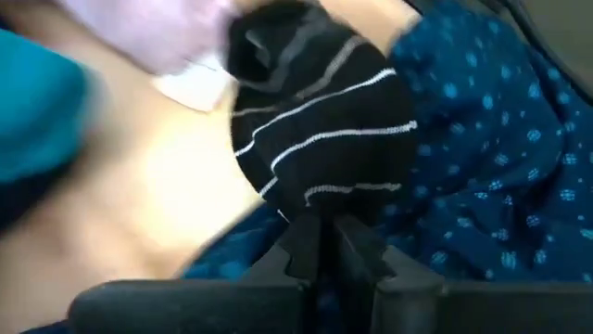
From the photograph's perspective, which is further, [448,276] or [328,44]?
[328,44]

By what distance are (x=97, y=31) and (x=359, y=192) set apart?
0.619 ft

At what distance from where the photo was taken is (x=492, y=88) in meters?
0.13

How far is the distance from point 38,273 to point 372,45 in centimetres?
20.1

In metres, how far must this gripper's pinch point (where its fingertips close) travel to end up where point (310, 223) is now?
0.02

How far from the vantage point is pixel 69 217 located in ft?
0.53

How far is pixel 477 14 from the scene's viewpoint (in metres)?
0.14

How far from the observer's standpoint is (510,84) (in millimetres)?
133

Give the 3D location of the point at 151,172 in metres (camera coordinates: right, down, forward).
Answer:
(-0.083, 0.001, 0.169)

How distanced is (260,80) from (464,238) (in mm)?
114

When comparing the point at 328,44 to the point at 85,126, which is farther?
the point at 85,126

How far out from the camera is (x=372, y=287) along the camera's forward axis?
5.9 centimetres

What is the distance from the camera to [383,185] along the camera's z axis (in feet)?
0.38

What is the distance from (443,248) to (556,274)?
42 millimetres

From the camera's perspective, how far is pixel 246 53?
154mm

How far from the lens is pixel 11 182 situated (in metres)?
0.14

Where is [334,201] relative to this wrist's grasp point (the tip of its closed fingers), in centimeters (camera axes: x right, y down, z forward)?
(0.3, -0.7, 0.3)

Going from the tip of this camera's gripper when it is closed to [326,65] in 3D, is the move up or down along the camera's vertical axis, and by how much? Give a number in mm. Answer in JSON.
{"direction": "up", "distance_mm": 65}

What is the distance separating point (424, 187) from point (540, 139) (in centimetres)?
5.9

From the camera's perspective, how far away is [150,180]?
16.8 centimetres

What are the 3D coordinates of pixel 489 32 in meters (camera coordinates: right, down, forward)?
(0.090, -0.065, 0.140)

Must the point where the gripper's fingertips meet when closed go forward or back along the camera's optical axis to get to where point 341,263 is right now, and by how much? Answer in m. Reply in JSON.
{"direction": "back", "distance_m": 0.028}

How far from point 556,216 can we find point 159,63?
22.0cm

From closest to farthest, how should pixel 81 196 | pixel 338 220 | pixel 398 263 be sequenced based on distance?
1. pixel 398 263
2. pixel 338 220
3. pixel 81 196

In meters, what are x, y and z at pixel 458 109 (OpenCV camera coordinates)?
(0.068, -0.026, 0.128)

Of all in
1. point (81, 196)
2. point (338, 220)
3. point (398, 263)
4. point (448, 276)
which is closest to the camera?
point (398, 263)

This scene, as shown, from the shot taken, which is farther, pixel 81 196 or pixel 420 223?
pixel 81 196
